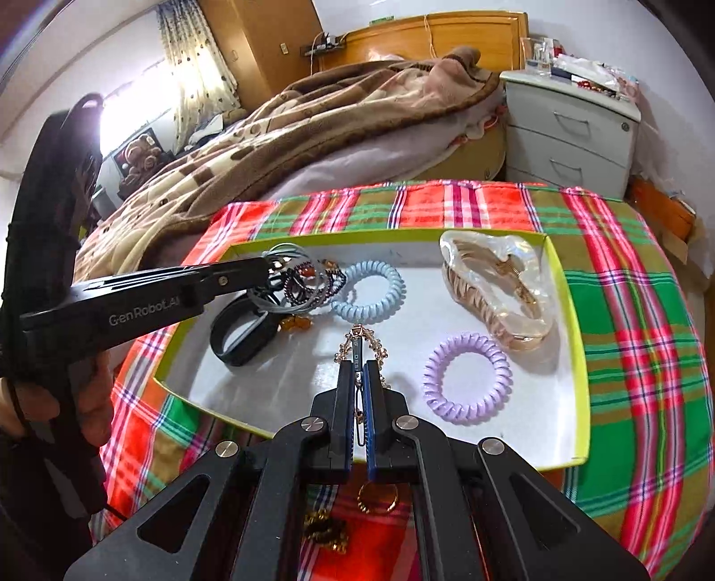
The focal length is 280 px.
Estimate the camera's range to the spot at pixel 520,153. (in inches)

24.2 in

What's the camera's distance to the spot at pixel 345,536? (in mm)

106 mm

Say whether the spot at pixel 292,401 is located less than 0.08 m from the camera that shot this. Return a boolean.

false

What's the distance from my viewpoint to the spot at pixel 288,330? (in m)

0.201 m

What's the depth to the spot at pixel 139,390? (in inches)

8.0 in

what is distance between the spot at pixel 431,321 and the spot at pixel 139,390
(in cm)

28.0 cm

